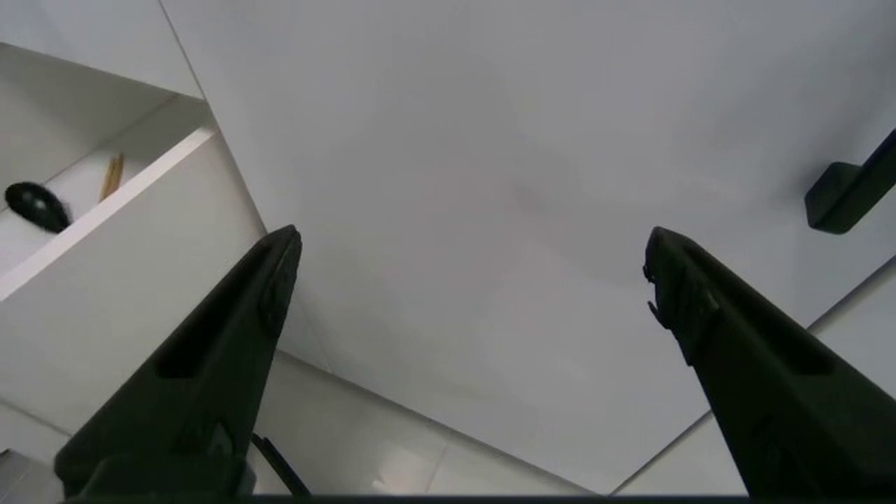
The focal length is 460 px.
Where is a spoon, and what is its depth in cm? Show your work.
Position in the image: (34, 206)
Edges: (28, 222), (49, 190)
Apparent size = sqrt((49 - 28)^2 + (222 - 190)^2) = 38 px
Real size: about 3.9 cm
Distance from the camera = focal length * real size / apparent size = 460 * 3.9 / 38 = 47.2 cm
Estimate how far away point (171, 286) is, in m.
0.369
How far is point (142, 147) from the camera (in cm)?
56.0
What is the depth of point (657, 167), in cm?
20.9
